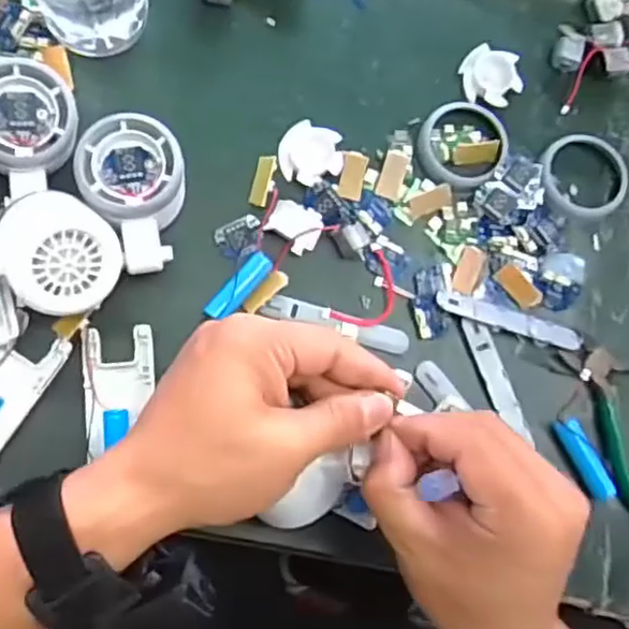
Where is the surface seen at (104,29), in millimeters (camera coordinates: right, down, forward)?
(-126, -172, 407)

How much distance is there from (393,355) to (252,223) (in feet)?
0.390

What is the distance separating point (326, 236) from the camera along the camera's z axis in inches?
17.16

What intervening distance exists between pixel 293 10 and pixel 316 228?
0.153 meters

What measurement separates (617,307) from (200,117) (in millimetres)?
297

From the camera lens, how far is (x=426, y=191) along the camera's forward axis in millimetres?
448

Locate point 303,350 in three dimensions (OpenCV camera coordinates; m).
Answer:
(-0.005, 0.016, 0.317)

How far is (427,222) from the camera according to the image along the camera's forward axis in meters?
0.448

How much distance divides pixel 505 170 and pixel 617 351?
5.43 inches

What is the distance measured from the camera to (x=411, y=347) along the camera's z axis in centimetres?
43.1

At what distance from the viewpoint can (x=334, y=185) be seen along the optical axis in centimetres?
44.0

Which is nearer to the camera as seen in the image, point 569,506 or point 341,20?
point 569,506

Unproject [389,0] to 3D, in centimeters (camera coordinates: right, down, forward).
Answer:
(5.1, -21.4, 46.6)

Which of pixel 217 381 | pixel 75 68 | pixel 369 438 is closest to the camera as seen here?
pixel 217 381

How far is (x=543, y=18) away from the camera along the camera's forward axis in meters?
0.481

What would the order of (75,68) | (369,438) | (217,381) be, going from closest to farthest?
(217,381) → (369,438) → (75,68)

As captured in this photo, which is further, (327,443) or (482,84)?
(482,84)

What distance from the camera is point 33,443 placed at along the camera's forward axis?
0.390m

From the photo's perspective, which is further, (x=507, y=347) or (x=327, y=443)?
(x=507, y=347)

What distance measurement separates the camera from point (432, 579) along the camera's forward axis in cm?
32.4

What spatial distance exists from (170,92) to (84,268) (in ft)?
0.482

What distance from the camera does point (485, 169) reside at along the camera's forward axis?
1.470ft

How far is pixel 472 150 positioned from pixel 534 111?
57mm
